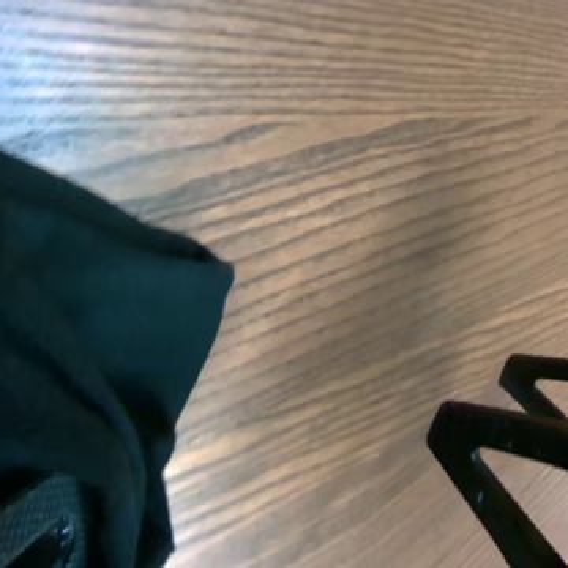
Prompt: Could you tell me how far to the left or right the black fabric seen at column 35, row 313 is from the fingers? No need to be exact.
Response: 9 cm to the left

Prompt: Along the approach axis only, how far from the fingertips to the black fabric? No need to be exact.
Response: 6 cm

